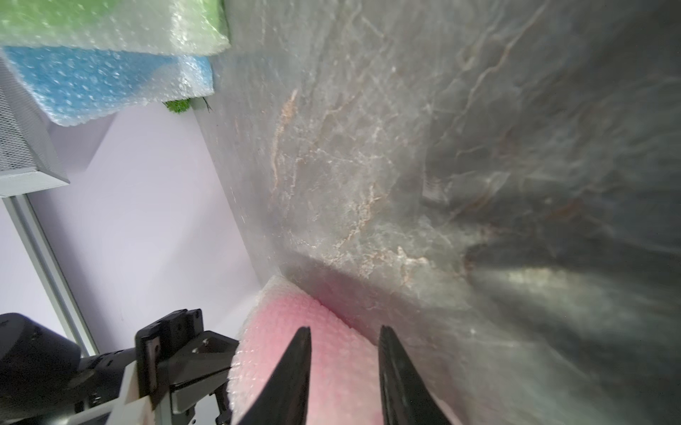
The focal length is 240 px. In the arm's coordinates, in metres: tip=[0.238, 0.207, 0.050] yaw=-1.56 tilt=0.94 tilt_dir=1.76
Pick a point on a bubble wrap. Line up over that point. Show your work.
Bubble wrap: at (81, 84)
Going straight down, the gripper lands at: (417, 284)
Gap right in the image ≈ -0.330 m
Gap up in the image ≈ 0.052 m
Image right, in the arm's axes = (cos(yaw), sin(yaw)) = (cos(-1.56), sin(-1.56)) = (0.011, -1.000)
Image up, in the arm's axes = (-sin(yaw), cos(yaw)) = (1.000, 0.011)
Move = gap right × image right + gap up × image up = -0.330 × (0.011, -1.000) + 0.052 × (1.000, 0.011) = (0.048, 0.331) m
New position = tip + move = (0.238, 0.207) + (0.048, 0.331) = (0.286, 0.538) m
Distance to move = √(0.048² + 0.331²) = 0.334 m
Lined up to begin with (within 0.02 m)? 0.334 ≥ 0.02, so no
